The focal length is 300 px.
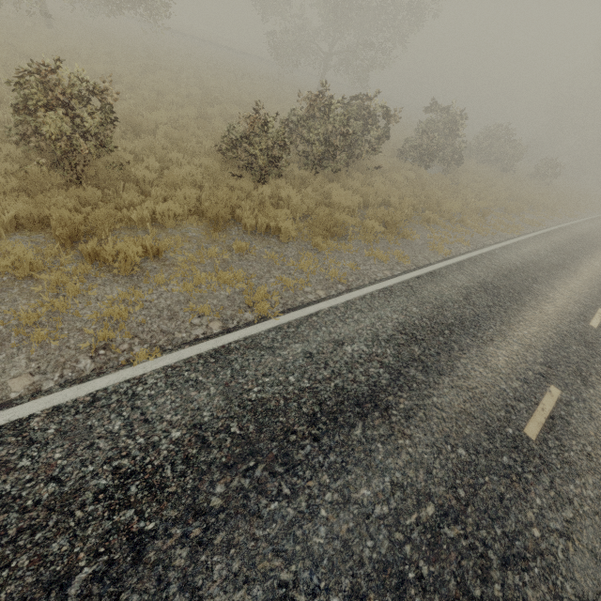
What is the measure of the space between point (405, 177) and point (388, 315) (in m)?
12.5

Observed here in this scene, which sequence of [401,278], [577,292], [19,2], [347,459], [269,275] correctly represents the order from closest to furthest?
[347,459]
[269,275]
[401,278]
[577,292]
[19,2]

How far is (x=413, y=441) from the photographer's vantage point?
395cm

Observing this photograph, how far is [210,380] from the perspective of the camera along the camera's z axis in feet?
12.7

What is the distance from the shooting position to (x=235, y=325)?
4.92 m

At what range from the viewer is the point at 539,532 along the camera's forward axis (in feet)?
11.5

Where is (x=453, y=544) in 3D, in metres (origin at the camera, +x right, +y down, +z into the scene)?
(1.61, 2.56, 3.16)

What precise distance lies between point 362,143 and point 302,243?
24.0ft

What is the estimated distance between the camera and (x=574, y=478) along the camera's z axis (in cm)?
424

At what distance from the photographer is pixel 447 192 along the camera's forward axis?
14945mm

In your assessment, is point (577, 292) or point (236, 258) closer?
point (236, 258)

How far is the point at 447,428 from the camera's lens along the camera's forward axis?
14.0 ft

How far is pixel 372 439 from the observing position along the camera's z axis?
3.81m

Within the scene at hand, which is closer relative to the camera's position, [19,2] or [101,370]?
[101,370]

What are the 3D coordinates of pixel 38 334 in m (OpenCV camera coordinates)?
(-3.28, 0.43, 3.77)

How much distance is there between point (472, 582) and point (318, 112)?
41.6ft

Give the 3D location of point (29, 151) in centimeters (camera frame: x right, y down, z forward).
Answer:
(-609, -335, 675)

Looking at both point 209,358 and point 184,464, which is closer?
point 184,464

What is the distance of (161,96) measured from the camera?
1391cm

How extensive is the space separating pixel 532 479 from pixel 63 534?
531 cm

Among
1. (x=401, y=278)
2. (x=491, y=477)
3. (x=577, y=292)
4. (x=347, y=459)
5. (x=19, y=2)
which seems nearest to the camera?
(x=347, y=459)

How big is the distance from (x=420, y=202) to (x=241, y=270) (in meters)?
10.4
